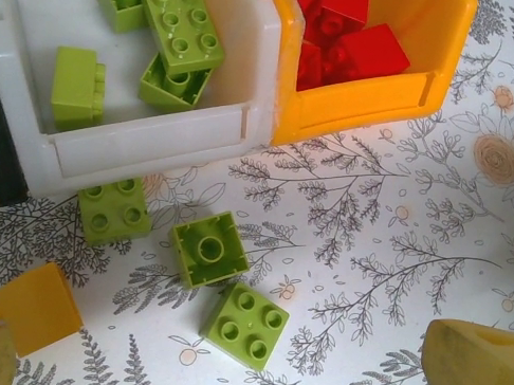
### Picture this frame reflected across its vertical center line. On which side of the light green lego at pixel (244, 325), left or right, does the orange-yellow brick at pixel (35, 304) land?
right

### To bring the camera into contact with one of the orange-yellow brick at pixel (35, 304) or the red lego at pixel (369, 53), which needs more travel?
the red lego

### If the red lego at pixel (369, 53) were put where the orange-yellow brick at pixel (35, 304) is and the orange-yellow brick at pixel (35, 304) where the red lego at pixel (369, 53) is, would the orange-yellow brick at pixel (35, 304) be moving toward the camera?
no

### Of the two sideways gaps around the white bin at pixel (38, 5), is the gap to the left border the smaller one?
yes

### If a vertical line is drawn on the image halfway between the orange-yellow brick at pixel (35, 304) and the light green lego at pixel (244, 325), is the orange-yellow brick at pixel (35, 304) to its right or left?
left

### To get the white bin at pixel (38, 5) centred in the shot as soon as possible, should the camera turn right or left?
left

